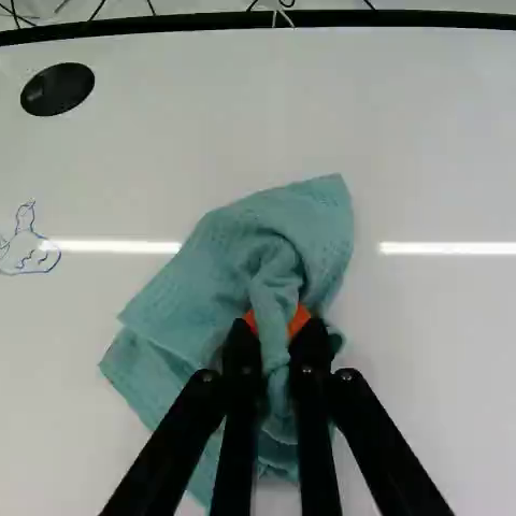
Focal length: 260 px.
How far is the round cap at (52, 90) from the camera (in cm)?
30.7
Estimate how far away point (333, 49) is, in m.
0.311
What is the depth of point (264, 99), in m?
0.286
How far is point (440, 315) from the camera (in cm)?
20.8
